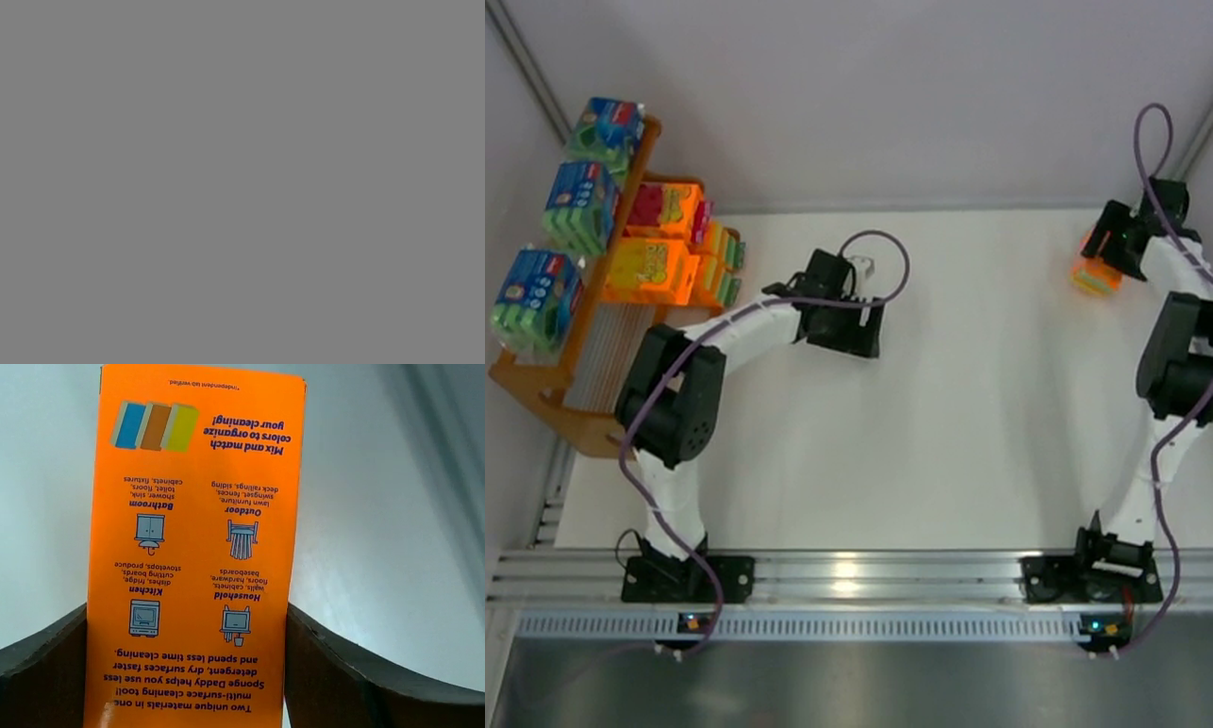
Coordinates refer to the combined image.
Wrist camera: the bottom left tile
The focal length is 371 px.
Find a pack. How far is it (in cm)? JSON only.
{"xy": [196, 518], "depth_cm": 11.9}
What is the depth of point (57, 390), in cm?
20.5
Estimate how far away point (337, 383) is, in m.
0.187
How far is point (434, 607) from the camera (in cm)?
19.0
